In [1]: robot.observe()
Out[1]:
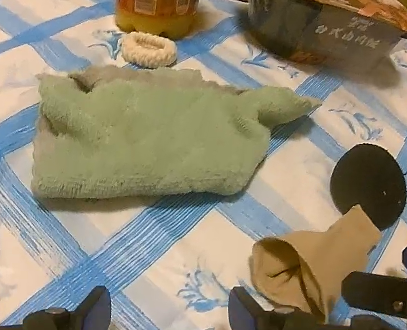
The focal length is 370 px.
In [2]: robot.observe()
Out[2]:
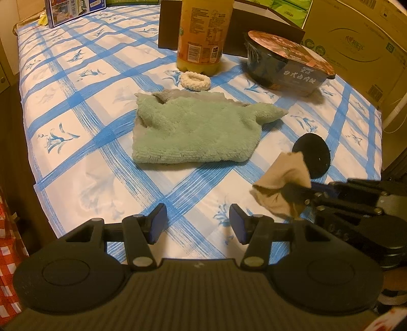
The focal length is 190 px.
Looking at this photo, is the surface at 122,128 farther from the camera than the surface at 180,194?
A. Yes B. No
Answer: A. Yes
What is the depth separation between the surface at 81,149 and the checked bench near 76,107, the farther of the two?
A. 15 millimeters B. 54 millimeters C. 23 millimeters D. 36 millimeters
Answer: D. 36 millimeters
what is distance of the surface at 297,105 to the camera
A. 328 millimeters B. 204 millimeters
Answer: A. 328 millimeters
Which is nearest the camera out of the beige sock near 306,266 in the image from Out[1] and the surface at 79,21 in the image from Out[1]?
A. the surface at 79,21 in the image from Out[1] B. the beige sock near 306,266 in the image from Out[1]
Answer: B. the beige sock near 306,266 in the image from Out[1]
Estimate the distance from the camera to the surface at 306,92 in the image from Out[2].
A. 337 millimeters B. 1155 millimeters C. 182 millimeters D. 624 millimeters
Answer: A. 337 millimeters
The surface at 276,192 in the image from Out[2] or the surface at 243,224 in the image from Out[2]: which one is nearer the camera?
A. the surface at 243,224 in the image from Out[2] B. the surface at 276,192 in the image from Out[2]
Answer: A. the surface at 243,224 in the image from Out[2]
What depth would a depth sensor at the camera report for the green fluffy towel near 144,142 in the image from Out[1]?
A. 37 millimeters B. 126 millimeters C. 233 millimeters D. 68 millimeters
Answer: C. 233 millimeters
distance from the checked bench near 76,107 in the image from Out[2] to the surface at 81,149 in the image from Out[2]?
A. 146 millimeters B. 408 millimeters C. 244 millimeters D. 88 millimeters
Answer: D. 88 millimeters
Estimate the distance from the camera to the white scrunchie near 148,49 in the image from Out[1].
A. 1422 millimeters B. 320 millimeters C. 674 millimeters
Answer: B. 320 millimeters
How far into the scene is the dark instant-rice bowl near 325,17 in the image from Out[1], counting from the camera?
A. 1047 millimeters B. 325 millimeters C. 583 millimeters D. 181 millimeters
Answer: B. 325 millimeters
